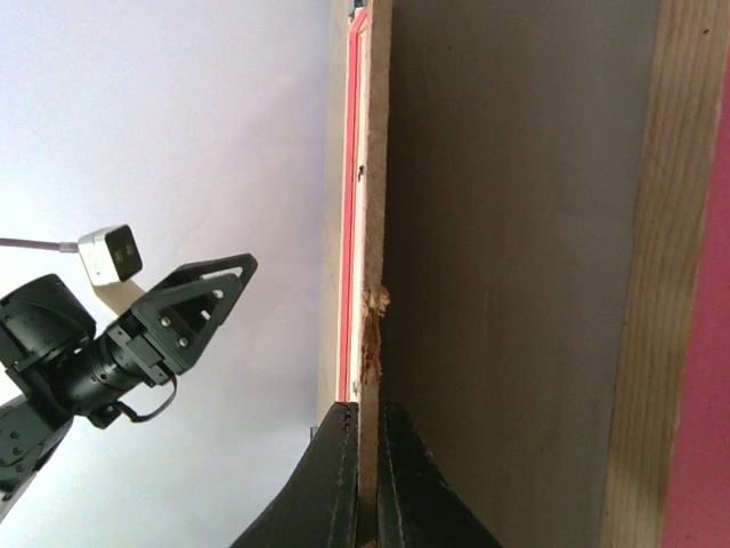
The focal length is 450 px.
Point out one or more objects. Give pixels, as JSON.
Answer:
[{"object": "raised backing board", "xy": [513, 228]}]

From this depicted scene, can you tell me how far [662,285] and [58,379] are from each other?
45.5cm

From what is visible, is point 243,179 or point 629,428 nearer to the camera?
point 629,428

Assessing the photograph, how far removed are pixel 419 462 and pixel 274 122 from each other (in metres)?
0.643

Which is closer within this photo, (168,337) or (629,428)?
(629,428)

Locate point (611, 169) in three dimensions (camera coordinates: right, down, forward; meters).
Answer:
(0.064, -0.026, 0.115)

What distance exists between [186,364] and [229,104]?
418 millimetres

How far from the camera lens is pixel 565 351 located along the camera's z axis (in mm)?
131

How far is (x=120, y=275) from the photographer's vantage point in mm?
357

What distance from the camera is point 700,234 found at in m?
0.091

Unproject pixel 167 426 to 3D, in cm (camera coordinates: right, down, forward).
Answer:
(-31.0, 24.2, 69.4)

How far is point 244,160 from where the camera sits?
0.646 m

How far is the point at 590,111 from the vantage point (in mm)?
122

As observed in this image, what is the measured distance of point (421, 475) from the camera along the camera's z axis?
63mm

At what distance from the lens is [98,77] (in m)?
0.583

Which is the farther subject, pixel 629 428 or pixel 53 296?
pixel 53 296

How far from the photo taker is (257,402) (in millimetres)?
722

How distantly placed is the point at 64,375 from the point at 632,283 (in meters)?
0.442
